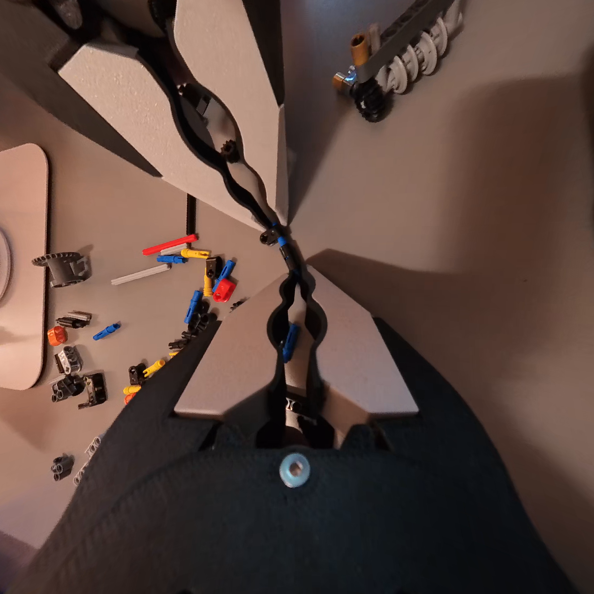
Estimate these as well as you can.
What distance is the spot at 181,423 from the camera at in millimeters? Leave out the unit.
61
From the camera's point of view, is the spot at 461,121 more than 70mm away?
yes
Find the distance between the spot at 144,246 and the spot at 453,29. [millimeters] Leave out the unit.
227
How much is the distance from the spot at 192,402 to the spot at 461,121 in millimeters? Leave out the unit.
176
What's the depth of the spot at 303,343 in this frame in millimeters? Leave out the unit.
153
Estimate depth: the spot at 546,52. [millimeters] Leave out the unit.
119
